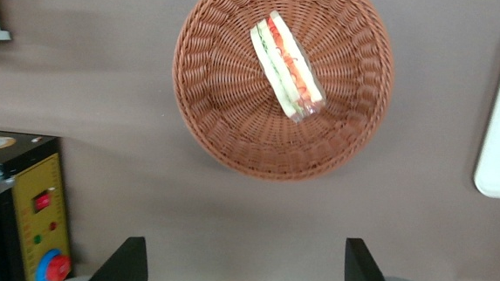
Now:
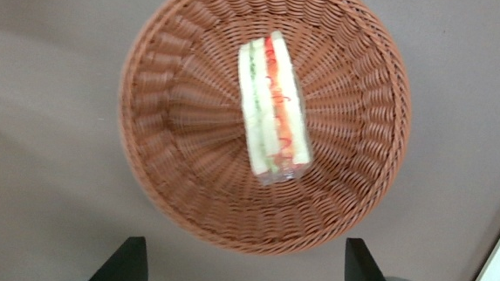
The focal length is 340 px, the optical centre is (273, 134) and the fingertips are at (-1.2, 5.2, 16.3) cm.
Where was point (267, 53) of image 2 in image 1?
[271, 30]
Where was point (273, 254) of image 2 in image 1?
[317, 176]
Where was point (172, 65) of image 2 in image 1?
[203, 60]
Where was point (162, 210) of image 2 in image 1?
[229, 166]
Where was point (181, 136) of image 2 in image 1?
[225, 110]
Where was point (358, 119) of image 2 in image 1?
[353, 58]
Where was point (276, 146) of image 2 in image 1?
[297, 94]
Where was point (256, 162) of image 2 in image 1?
[286, 109]
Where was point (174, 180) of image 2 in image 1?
[231, 142]
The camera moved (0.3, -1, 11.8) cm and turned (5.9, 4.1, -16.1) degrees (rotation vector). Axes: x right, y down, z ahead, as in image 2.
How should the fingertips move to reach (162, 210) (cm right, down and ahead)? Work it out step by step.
Match in image 1: (229, 166)
Lens distortion: small
Corrected for the turn = (229, 166) rotated by (-5.9, -4.1, 16.1) degrees = (191, 185)
Parallax in x = 191 - 162 = 29 px
Pixels from centre = 191 - 273 = -82 px
Depth = (focal length × move right - pixels from centre × move ahead) / parallax = (340 × 0.3 - (-82) × 11.8) / 29 = (102 - (-967.6)) / 29 = 1069.6 / 29 = 36.9 cm
Right of the camera = (x - centre x) × depth / focal length = (162 - 273) × 36.9 / 340 = -12.0 cm
Down from the camera = (y - centre y) × depth / focal length = (210 - 134) × 36.9 / 340 = 8.2 cm
Offset = (right, down, depth) - fingertips = (-12.0, 8.2, 36.9) - (-1.2, 5.2, 16.3) = (-10.8, 3.0, 20.6) cm
Between the fingers? no
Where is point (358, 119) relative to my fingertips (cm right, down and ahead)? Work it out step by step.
Match in image 1: (353, 58)
Lens distortion: small
Corrected for the turn = (353, 58) rotated by (-5.9, -4.1, 16.1) degrees = (340, 115)
Parallax in x = 340 - 358 = -18 px
Pixels from centre = 340 - 273 = 67 px
Depth = (focal length × move right - pixels from centre × move ahead) / parallax = (340 × 0.3 - 67 × 11.8) / (-18) = (102 - 790.6) / (-18) = -688.6 / (-18) = 38.3 cm
Right of the camera = (x - centre x) × depth / focal length = (358 - 273) × 38.3 / 340 = 9.6 cm
Down from the camera = (y - centre y) × depth / focal length = (119 - 134) × 38.3 / 340 = -1.7 cm
Offset = (right, down, depth) - fingertips = (9.6, -1.7, 38.3) - (-1.2, 5.2, 16.3) = (10.8, -6.9, 22.0) cm
Between the fingers? no
